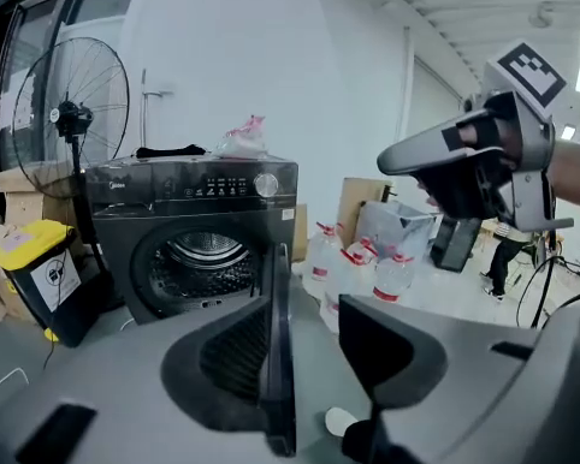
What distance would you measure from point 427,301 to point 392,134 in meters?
1.672

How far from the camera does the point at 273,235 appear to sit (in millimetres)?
563

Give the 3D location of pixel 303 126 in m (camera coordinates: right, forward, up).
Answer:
(0.090, 1.140, 0.738)

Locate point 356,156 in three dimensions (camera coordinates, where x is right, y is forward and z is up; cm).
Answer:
(57.0, 140.3, 64.1)

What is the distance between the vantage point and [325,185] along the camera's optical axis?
55.42 inches

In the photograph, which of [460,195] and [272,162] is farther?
[272,162]

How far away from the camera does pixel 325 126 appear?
119.2 cm

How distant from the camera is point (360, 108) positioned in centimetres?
121.6

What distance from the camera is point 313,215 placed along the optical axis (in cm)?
148.5

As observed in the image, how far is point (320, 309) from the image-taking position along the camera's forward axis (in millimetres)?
1079

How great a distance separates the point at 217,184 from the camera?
1.417 feet

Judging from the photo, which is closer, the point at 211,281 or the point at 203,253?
the point at 211,281

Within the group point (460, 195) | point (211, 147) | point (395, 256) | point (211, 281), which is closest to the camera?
point (460, 195)

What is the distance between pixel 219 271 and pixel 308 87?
128.3 cm

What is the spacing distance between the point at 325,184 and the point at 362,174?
408mm

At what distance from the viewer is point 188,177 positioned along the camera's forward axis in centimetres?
39.9

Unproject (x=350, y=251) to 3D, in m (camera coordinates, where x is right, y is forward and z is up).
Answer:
(0.314, 0.912, -0.107)

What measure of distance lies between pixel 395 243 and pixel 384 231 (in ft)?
0.423

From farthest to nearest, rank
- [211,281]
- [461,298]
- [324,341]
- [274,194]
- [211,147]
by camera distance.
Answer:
[461,298] > [211,147] > [324,341] > [211,281] > [274,194]

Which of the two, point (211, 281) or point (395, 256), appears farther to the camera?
point (395, 256)

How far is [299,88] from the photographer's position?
1.003 meters

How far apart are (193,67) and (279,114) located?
0.618 m

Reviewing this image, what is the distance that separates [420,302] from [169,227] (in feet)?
6.320
